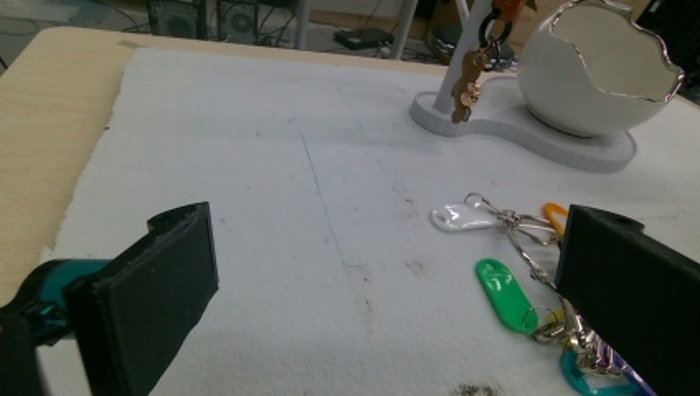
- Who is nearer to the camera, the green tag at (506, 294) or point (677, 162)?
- Looking at the green tag at (506, 294) and point (677, 162), what sits nearer the lens is the green tag at (506, 294).
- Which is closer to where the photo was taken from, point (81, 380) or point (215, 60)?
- Comparing how far point (81, 380) and point (215, 60) are from the camera, the nearer is point (81, 380).
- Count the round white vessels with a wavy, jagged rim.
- Just one
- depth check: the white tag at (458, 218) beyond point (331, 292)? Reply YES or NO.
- YES
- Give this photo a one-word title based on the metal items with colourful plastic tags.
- Keys
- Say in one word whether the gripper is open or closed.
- Open
